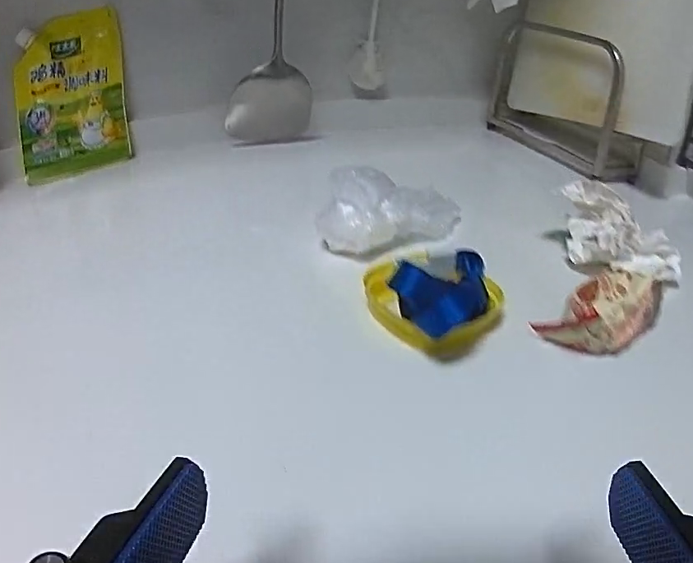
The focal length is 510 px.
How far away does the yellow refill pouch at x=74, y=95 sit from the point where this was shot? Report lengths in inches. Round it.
18 inches.
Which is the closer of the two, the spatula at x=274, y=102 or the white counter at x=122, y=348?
The white counter.
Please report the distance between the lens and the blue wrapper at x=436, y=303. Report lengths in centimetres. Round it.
23 centimetres.
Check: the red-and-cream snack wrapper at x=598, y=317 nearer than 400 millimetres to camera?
Yes.
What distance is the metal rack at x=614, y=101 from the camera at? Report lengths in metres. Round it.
0.47 metres.
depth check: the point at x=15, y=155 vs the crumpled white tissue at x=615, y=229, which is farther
The point at x=15, y=155.
